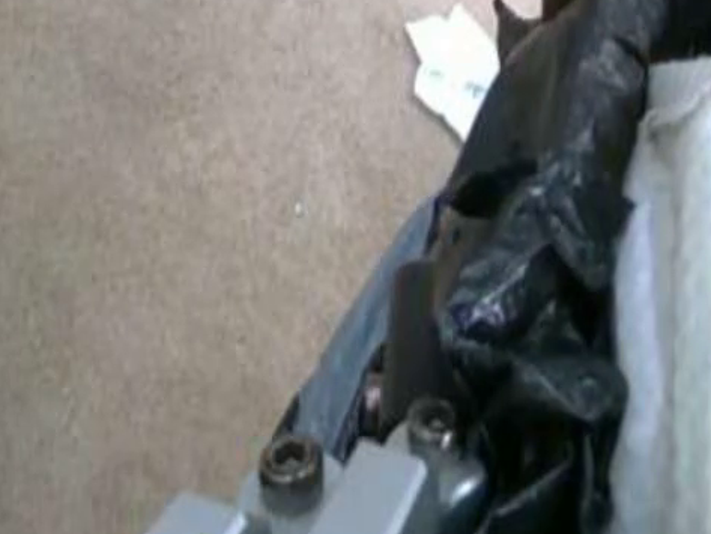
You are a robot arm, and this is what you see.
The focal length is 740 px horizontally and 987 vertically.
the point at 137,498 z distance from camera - 442 mm
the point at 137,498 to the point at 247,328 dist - 112 mm
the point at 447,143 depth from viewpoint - 667 mm
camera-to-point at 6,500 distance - 414 mm
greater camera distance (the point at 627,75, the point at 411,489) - the point at 627,75
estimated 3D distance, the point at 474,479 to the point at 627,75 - 52 mm
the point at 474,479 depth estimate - 92 mm
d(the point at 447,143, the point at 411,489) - 597 mm
